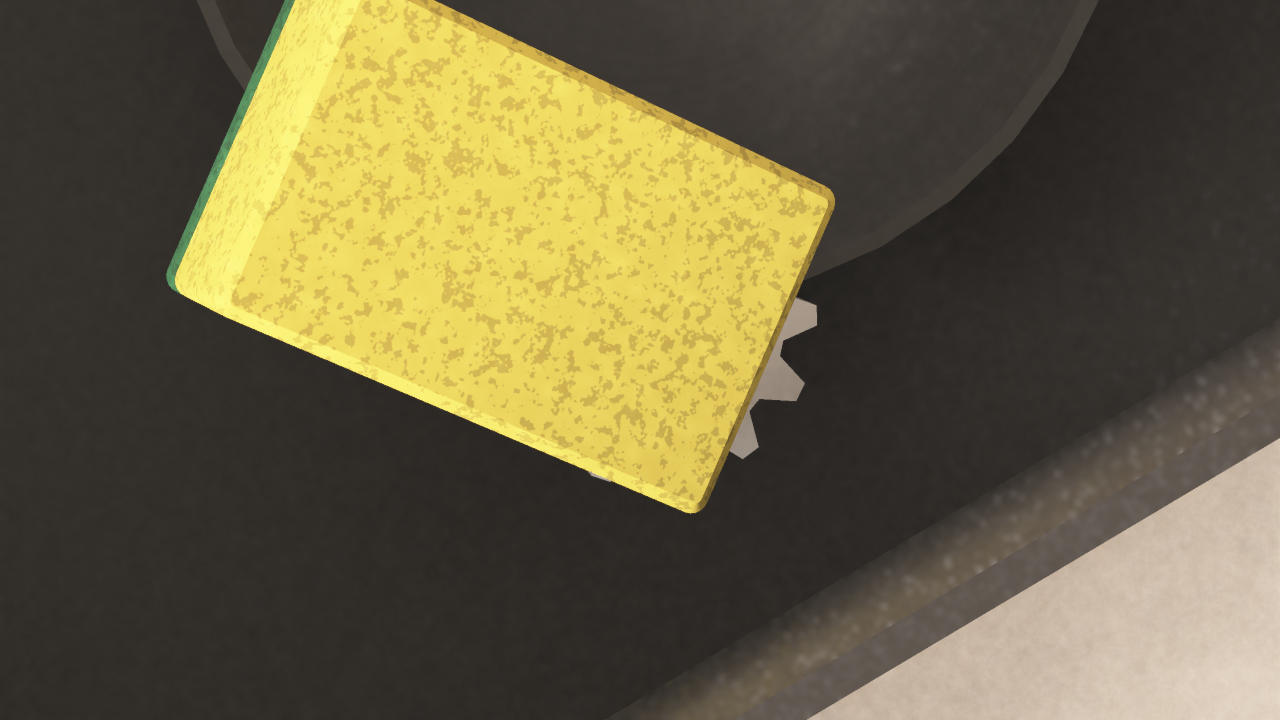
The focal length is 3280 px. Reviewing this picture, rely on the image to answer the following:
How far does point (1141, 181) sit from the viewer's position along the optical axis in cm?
64.9

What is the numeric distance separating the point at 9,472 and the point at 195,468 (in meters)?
0.037

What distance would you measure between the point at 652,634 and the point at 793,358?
0.200ft

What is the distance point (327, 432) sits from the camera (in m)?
0.647

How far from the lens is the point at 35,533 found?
2.120ft

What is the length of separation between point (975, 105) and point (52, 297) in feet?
0.609

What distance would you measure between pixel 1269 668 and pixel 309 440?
195 millimetres

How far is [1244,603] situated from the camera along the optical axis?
2.128ft

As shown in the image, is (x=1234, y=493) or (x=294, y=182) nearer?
(x=294, y=182)

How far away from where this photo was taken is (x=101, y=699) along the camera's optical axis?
64.5cm

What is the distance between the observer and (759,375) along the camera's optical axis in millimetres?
537

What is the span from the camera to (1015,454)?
2.121ft

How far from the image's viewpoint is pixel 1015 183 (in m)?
0.649

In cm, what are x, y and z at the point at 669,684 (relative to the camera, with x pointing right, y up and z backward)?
(0.6, -6.3, -63.5)

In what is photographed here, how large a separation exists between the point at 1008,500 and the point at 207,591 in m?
0.163

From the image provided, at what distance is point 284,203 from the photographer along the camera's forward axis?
0.505 metres

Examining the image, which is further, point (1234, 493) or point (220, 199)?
point (1234, 493)

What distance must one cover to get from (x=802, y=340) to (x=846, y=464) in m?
0.026

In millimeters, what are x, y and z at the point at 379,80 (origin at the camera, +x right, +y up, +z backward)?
(-40, 43, -508)

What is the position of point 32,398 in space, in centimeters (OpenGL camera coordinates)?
(-12.0, -0.8, -64.7)
